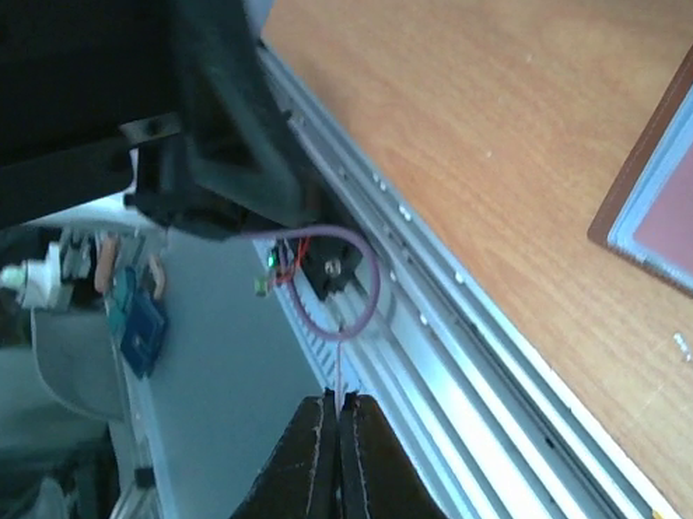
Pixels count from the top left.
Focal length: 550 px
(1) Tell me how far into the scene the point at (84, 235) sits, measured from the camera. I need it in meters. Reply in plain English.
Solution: The point at (84, 235) is at a depth of 1.232 m.
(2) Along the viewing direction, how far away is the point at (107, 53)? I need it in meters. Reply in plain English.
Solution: The range from the camera to the point at (107, 53) is 0.158 m.
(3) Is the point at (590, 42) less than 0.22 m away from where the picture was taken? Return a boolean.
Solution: false
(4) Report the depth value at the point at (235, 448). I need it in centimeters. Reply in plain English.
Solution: From the lens, the point at (235, 448) is about 56.7 cm away.
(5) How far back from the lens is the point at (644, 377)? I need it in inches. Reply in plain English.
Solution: Along the camera's viewing axis, the point at (644, 377) is 10.3 in out.
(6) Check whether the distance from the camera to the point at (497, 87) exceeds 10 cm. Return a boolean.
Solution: true
